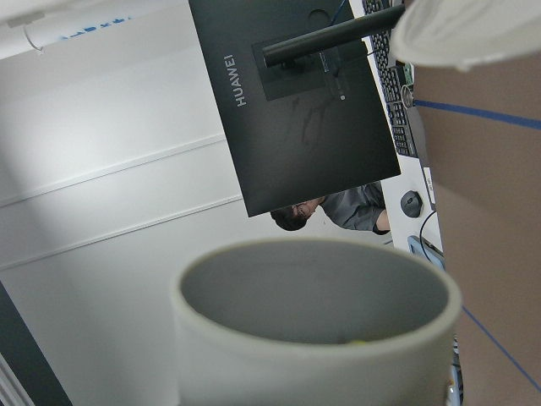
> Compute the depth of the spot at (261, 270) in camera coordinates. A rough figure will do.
Around 6 in.
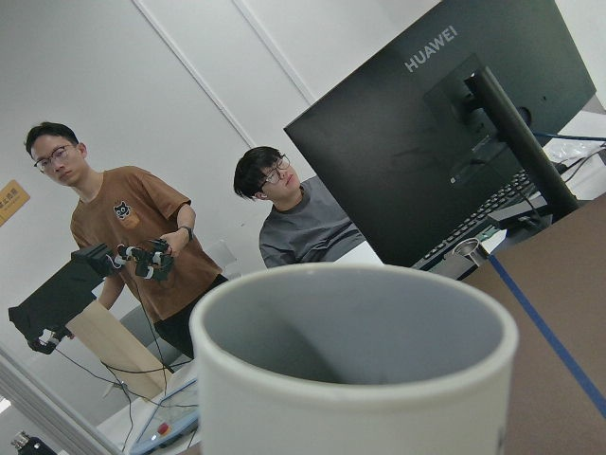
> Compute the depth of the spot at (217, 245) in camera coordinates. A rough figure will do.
Around 95 in.
